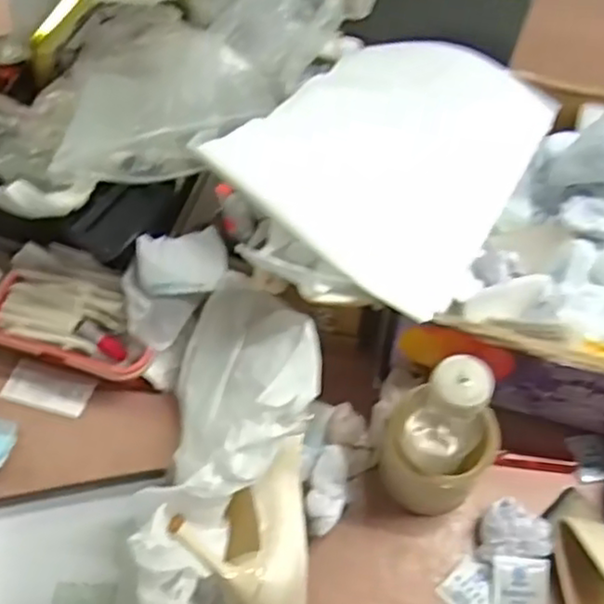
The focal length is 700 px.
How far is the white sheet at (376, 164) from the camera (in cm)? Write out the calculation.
Edges: (203, 143), (446, 310)
True size ≈ 26.9 cm
Size in the image = √((446 - 203)² + (310 - 143)²) = 295 px
Distance = focal length · true size / size in the image = 700 · 26.9 / 295 = 63.8 cm
